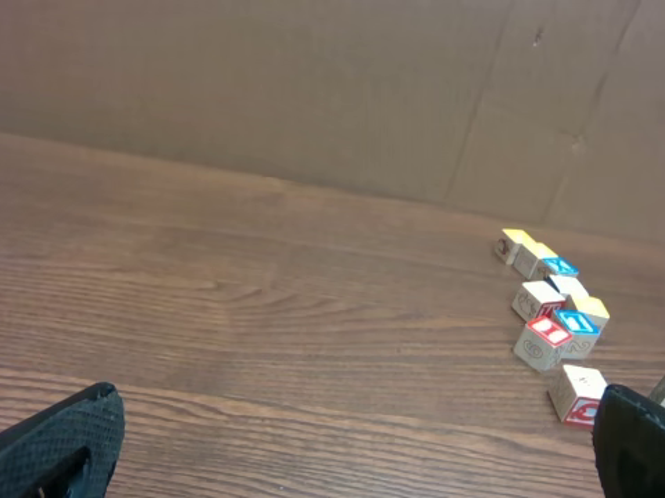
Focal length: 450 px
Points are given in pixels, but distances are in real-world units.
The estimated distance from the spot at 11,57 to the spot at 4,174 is eighteen centimetres.
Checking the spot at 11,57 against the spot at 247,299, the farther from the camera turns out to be the spot at 11,57.
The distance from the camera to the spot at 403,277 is forty-five centimetres.
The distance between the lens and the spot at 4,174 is fifty centimetres.
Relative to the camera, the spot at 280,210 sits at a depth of fifty-three centimetres.
